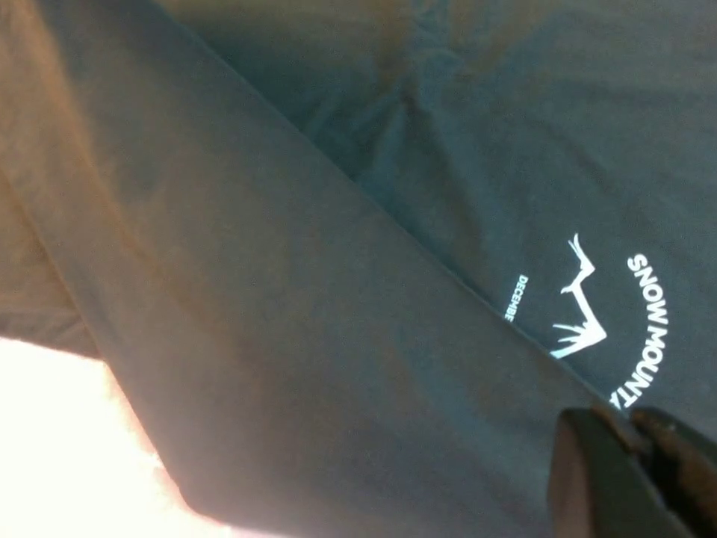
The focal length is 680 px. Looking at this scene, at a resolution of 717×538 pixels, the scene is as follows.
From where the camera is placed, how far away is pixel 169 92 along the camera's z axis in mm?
368

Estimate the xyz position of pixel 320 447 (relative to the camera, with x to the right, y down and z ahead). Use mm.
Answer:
(-18, 85, 321)

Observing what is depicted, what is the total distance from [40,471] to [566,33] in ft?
1.216

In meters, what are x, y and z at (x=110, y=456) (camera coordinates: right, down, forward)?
(-0.125, 0.095, 0.344)

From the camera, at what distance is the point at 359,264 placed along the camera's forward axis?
346 mm

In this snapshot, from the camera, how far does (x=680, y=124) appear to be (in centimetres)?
36.7

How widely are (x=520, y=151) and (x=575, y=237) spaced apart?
5.7cm

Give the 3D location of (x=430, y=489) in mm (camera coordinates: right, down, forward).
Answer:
(33, 102, 311)

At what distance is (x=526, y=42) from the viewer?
1.289ft

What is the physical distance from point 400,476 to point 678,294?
16.5 centimetres

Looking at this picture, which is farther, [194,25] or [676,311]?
[194,25]

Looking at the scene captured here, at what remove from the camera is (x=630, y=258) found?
0.348 m

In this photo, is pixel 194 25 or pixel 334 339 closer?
pixel 334 339

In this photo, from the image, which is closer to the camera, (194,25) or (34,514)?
(34,514)

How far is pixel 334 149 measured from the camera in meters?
0.384

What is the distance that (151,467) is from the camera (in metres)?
0.340

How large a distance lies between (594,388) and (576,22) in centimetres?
21.0

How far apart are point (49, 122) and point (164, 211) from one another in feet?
0.306

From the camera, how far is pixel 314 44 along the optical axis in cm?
40.7

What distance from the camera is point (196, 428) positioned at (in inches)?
13.23

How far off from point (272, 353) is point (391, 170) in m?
0.123
